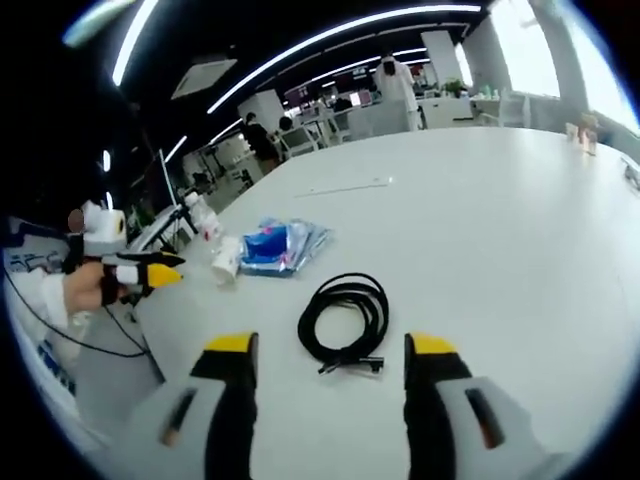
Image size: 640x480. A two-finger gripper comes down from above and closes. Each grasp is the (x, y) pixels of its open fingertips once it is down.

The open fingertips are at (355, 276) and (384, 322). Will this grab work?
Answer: No

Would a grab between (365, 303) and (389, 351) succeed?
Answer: No

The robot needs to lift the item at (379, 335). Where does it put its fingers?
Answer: [[353, 322], [400, 321]]

